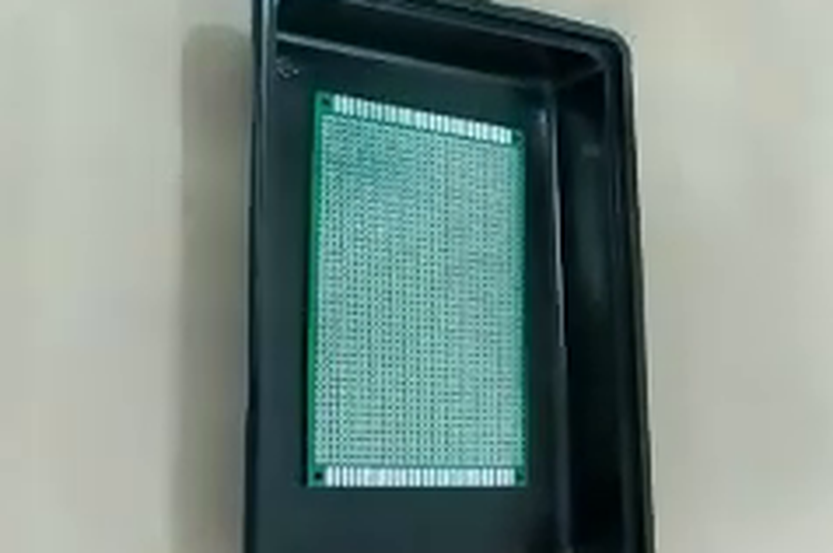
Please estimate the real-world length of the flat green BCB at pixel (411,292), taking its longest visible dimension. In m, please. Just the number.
0.12
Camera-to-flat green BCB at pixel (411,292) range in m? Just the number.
0.39
